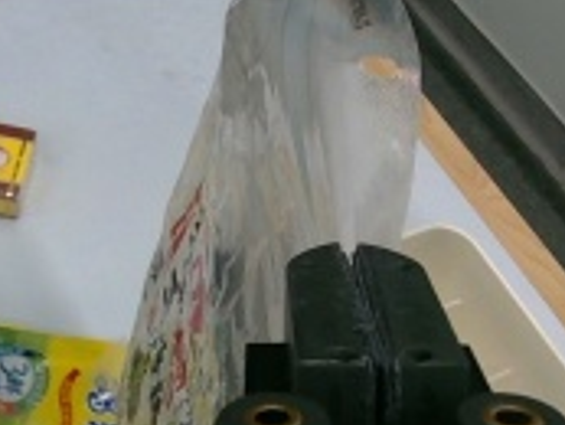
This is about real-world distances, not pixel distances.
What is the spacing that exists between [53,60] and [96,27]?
0.054 metres

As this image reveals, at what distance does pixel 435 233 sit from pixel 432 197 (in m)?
0.152

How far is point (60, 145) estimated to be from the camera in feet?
1.656

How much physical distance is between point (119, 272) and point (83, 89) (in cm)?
16.5

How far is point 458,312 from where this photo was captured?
1.447 feet

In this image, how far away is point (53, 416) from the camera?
14.77 inches

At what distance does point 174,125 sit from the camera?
0.547m

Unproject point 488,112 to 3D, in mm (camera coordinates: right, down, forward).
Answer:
(483, -231, 1677)

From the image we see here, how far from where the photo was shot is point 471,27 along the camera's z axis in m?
1.738

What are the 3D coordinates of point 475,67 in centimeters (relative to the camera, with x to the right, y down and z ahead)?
(46.2, -34.6, 172.2)

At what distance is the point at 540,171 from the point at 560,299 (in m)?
1.105

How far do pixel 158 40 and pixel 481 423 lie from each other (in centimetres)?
56.9

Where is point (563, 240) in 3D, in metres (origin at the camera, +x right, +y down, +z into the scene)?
(0.592, 0.060, 1.488)

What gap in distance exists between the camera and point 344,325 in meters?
0.086

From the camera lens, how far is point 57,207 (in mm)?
473

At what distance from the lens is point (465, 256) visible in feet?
1.412

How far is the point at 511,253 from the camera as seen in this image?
578 millimetres

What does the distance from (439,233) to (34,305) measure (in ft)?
0.814
